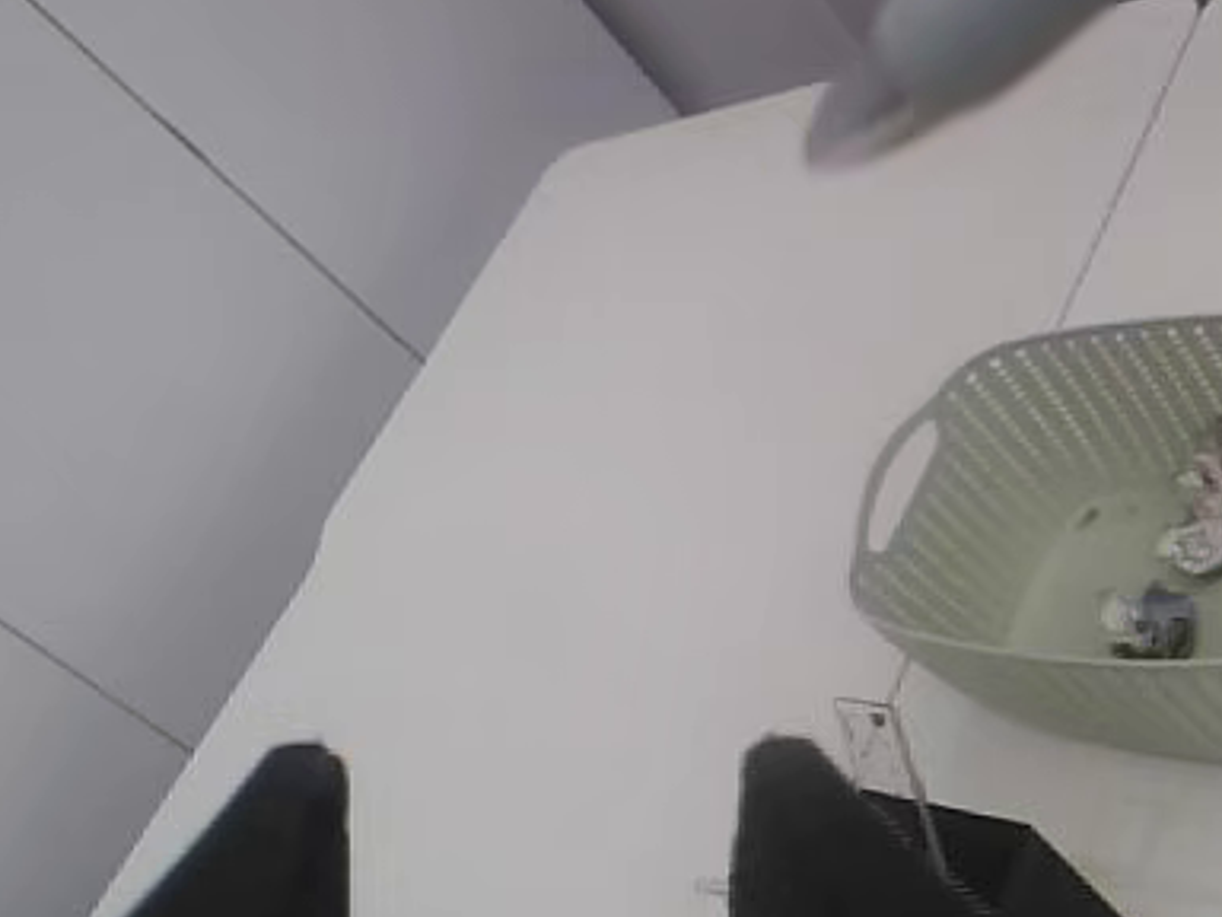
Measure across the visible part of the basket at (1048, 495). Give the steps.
True size ≈ 17.3 cm
Edges: (1161, 323), (1161, 753)
Size in pixels = 753 − 323 = 430 px
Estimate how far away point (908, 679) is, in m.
0.72
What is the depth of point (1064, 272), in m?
0.83
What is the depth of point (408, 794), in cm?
93.0
